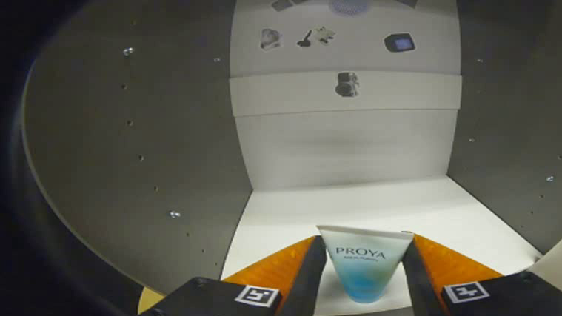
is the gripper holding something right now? yes, it has a tube between its fingers.
In this image, is the point at [338, 22] over 15 centimeters away from the camera? yes
Compared with the back wall at [346, 148], is the point at [529, 209] closer to the camera? yes
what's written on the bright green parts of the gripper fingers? those parts of the fingers are actually orange, not green, and i don't see any writing on them.
Report the depth value at the point at [514, 229]. Round it. Use a full sentence. Seen from the camera, the point at [514, 229] lies at a depth of 19 centimeters.
Can you tell how far the point at [496, 155] is from the camera? Round it. Use a full sentence. From the look of it, the point at [496, 155] is 24 centimeters from the camera.
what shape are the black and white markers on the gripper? roughly square
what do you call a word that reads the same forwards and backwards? a palindrome
